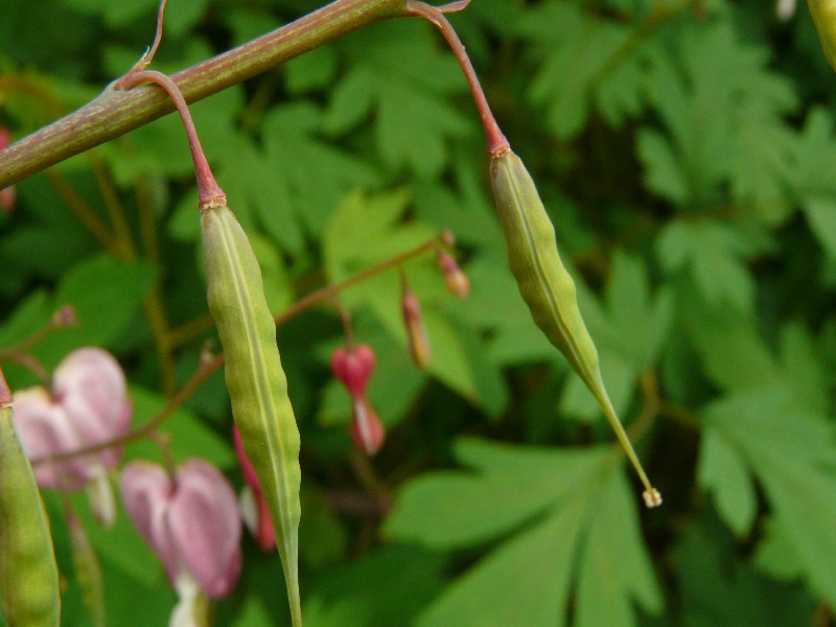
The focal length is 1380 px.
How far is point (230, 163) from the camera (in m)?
0.243
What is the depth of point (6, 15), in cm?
25.9
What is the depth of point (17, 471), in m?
0.127
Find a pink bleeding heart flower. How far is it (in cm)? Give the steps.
Location: (76, 425)
Opposite edges: (78, 350), (97, 515)
Size in the image = sqrt((97 - 78)**2 + (515 - 350)**2) = 166 px
Physical size ~ 2.2 cm
Depth = focal length * physical size / size in the image = 1380 * 2.2 / 166 = 18.3 cm
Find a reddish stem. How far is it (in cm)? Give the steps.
Location: (191, 134)
Opposite edges: (147, 70), (222, 204)
Size in the image = sqrt((222 - 147)**2 + (204 - 70)**2) = 154 px
Physical size ~ 1.4 cm
Depth = focal length * physical size / size in the image = 1380 * 1.4 / 154 = 12.5 cm
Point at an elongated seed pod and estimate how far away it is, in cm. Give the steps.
Location: (550, 285)
Opposite edges: (493, 157), (647, 505)
Size in the image = sqrt((647 - 493)**2 + (505 - 157)**2) = 381 px
Physical size ~ 3.8 cm
Depth = focal length * physical size / size in the image = 1380 * 3.8 / 381 = 13.8 cm
